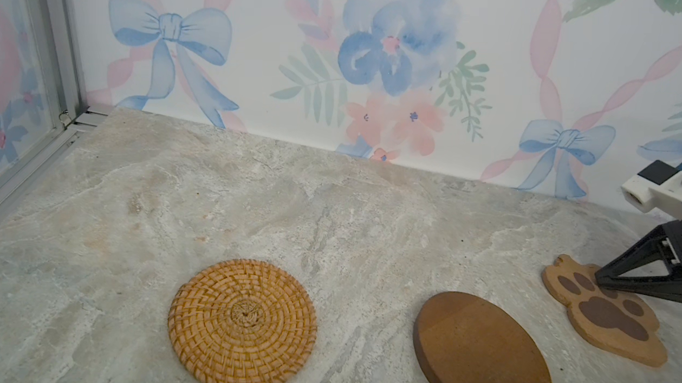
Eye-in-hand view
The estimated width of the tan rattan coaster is 103 millimetres.
